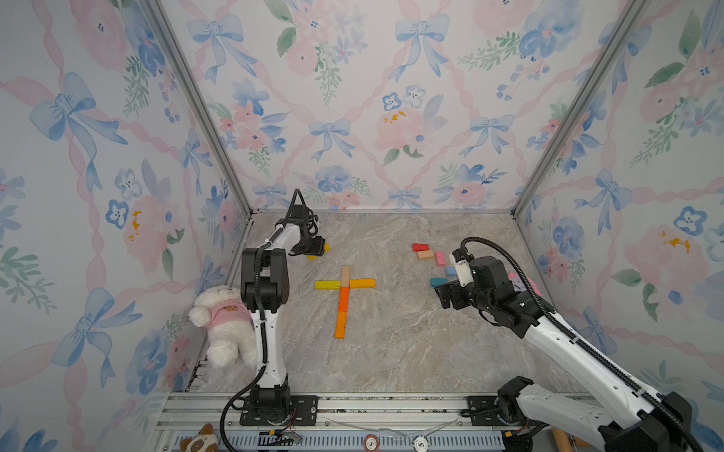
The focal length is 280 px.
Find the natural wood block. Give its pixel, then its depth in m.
(345, 273), 1.017 m
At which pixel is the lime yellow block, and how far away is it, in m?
(318, 285), 0.983 m
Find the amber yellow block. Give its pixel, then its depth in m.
(353, 284), 0.989 m
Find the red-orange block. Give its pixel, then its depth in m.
(343, 298), 0.967 m
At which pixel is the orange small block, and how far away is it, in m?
(341, 328), 0.896 m
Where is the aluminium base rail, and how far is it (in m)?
(347, 423), 0.745 m
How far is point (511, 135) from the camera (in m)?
0.989
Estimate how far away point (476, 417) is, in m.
0.742
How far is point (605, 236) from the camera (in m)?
0.804
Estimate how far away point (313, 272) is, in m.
1.034
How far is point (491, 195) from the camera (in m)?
1.200
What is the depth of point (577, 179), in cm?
91.8
